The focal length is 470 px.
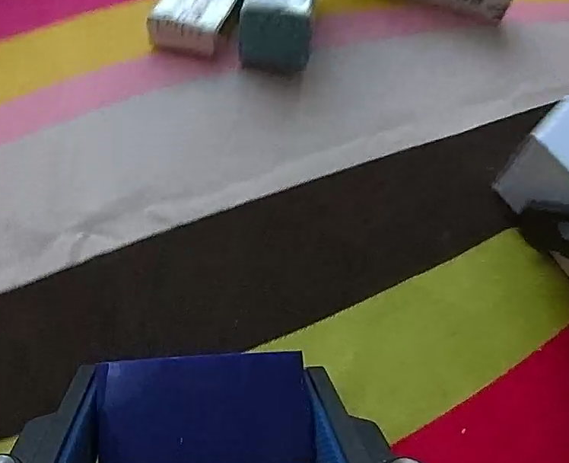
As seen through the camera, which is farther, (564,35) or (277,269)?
(564,35)

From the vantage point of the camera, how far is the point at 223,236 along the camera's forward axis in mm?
125

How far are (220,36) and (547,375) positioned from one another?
6.25 inches

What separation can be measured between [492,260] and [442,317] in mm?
29

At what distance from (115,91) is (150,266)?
66mm

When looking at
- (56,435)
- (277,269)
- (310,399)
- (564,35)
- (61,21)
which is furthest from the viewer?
(564,35)

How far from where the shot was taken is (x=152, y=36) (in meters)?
0.15

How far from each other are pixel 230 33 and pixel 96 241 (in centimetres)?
9.5

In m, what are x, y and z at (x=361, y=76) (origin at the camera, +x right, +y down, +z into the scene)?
(0.030, -0.057, 0.165)

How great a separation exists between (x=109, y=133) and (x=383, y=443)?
0.12 metres

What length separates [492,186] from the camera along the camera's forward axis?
151mm

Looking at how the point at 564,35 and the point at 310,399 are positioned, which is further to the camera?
the point at 564,35

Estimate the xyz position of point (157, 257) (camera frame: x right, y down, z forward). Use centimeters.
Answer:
(-3.3, 0.7, 11.8)

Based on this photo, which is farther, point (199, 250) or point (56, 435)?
point (199, 250)

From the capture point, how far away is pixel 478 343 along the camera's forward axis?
0.12 m

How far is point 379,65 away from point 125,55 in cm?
9.4

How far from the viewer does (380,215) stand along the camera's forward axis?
0.447 ft

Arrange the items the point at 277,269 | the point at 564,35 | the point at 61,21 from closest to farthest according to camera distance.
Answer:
1. the point at 277,269
2. the point at 61,21
3. the point at 564,35

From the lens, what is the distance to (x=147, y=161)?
0.13 metres

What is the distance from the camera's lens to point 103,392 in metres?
0.09

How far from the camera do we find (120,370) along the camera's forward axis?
0.09m

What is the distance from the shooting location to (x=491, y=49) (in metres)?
0.19

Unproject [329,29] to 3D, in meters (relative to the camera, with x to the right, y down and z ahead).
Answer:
(0.021, -0.081, 0.176)
